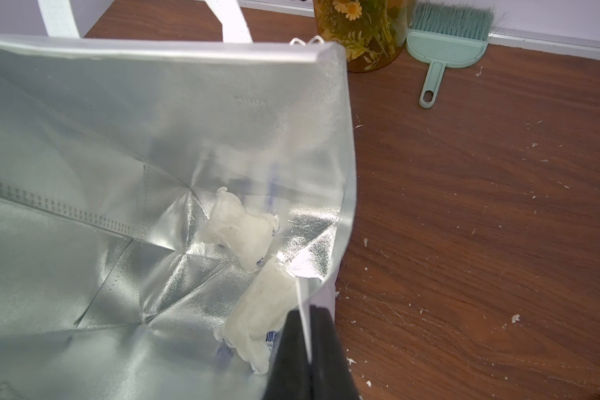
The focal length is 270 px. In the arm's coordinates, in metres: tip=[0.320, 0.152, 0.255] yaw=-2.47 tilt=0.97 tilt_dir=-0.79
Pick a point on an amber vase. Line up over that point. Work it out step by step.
Amber vase: at (362, 13)
Going straight down, the gripper lands at: (332, 329)
Offset right in the image ~ 0.062 m
Offset up in the image ~ 0.342 m
Image right, in the arm's axes = (cos(yaw), sin(yaw)) = (cos(-2.47), sin(-2.47)) = (-0.783, -0.622)
Image up, in the arm's axes = (-sin(yaw), cos(yaw)) = (0.622, -0.783)
Move = offset right * image right + offset up * image up = 0.062 * (-0.783, -0.622) + 0.342 * (0.622, -0.783) = (0.164, -0.306) m
Target = tip + move = (0.320, 0.152) + (0.164, -0.306) = (0.484, -0.154) m
Distance to move = sqrt(0.164**2 + (-0.306)**2) = 0.347 m
Already lined up (within 0.02 m)? 0.347 >= 0.02, so no
